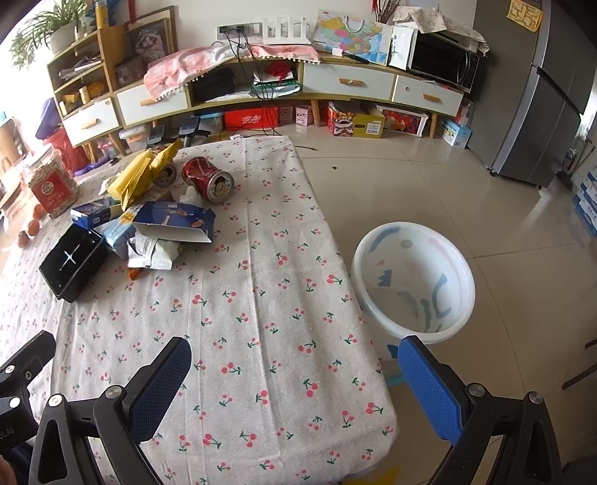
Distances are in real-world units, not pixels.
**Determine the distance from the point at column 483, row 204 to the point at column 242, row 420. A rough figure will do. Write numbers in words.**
one thousand two hundred sixty-eight millimetres

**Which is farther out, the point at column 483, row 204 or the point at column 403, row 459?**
the point at column 483, row 204

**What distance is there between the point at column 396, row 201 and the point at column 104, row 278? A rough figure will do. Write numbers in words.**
nine hundred two millimetres

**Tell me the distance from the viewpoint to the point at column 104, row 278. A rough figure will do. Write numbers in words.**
two hundred sixty-seven millimetres

